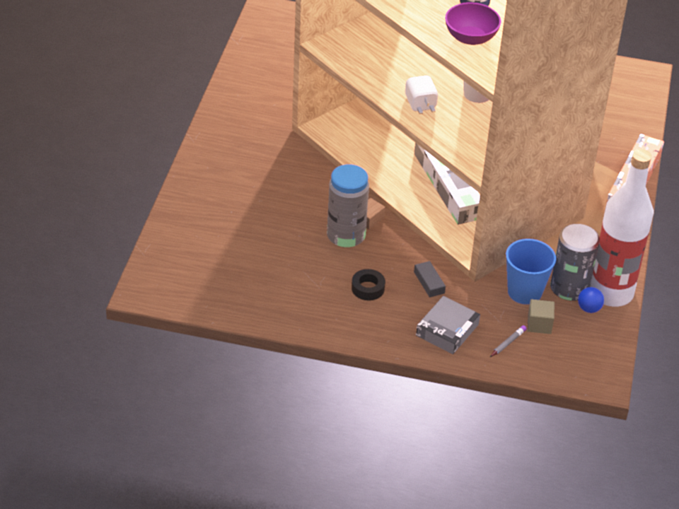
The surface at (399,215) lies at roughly 287 cm from the camera.
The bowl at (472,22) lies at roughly 262 cm from the camera.
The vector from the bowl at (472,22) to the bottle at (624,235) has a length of 42 cm.
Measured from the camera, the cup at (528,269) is 276 cm away.
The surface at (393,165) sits 295 cm from the camera.
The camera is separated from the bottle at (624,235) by 263 cm.
